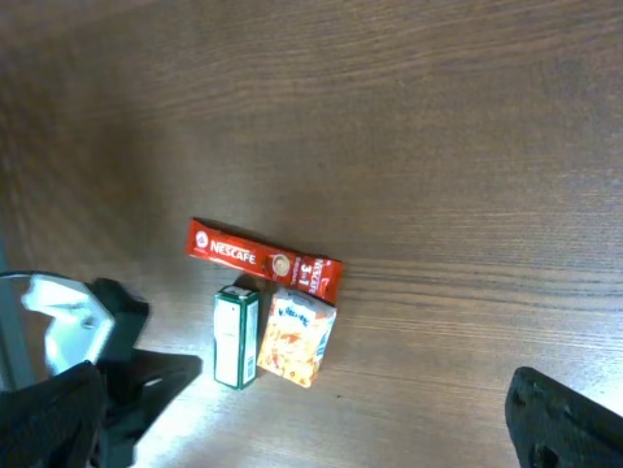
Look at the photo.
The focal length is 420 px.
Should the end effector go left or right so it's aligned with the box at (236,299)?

left

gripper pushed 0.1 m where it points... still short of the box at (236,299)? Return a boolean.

true

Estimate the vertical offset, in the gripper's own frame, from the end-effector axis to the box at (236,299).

0.136 m down

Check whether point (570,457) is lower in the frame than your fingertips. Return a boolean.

true

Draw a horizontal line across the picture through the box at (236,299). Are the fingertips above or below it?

below

